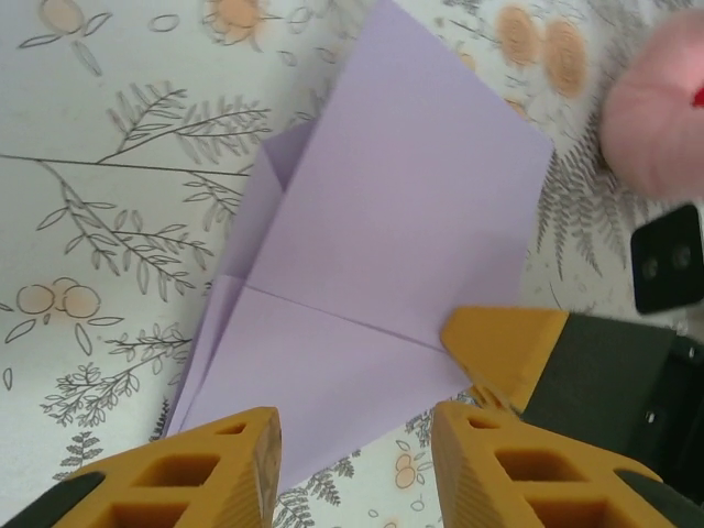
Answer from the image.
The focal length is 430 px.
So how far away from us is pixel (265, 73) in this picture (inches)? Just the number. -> 5.7
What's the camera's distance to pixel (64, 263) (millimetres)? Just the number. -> 119
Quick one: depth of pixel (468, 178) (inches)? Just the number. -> 6.7
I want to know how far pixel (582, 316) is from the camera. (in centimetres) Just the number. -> 13.4
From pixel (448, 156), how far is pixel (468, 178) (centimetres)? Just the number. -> 1.2
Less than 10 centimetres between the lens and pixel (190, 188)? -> no
